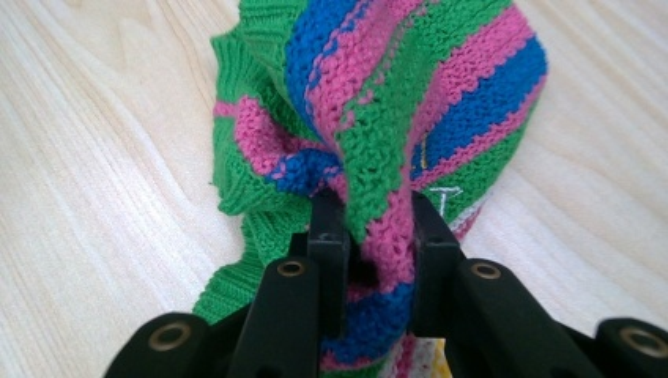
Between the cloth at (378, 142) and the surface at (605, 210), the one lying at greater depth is the surface at (605, 210).
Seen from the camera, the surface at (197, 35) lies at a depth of 15 cm.
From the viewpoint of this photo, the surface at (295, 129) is 11 cm away.
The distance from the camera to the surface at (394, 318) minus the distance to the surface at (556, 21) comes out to -7 cm.
